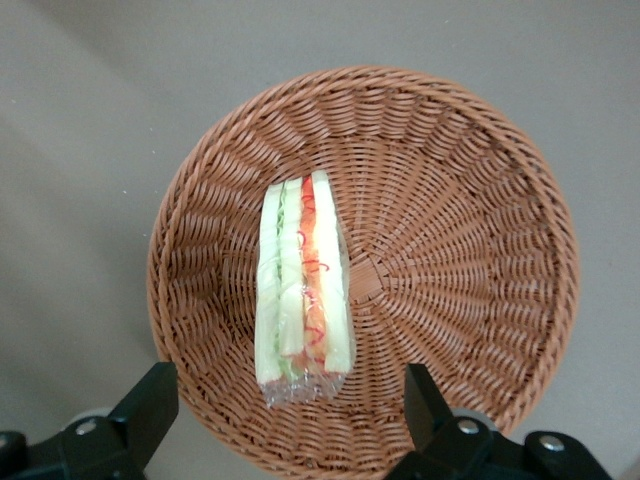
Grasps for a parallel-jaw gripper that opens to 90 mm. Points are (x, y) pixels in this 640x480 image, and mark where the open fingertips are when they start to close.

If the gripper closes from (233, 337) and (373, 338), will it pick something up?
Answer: Yes

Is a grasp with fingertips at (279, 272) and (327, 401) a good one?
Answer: No

